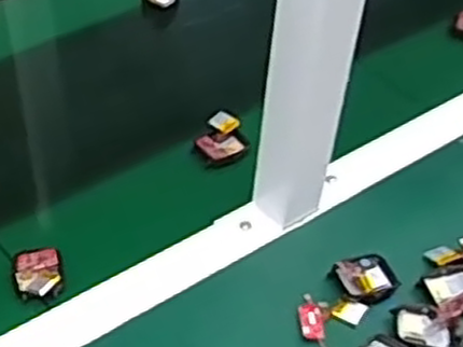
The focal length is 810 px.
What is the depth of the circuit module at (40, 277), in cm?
61.0
